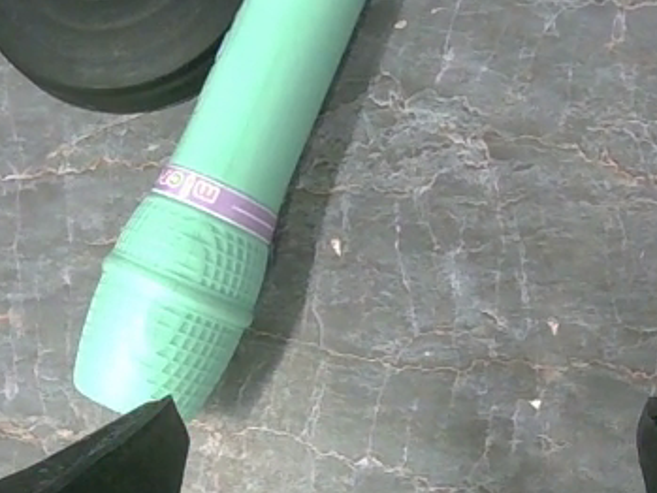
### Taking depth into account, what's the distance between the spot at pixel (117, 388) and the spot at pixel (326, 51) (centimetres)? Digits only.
11.4

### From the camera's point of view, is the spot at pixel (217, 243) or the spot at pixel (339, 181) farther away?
spot at pixel (339, 181)

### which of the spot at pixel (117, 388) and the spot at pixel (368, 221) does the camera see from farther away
spot at pixel (368, 221)

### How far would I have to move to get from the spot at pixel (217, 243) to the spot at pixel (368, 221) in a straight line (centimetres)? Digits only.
5.4

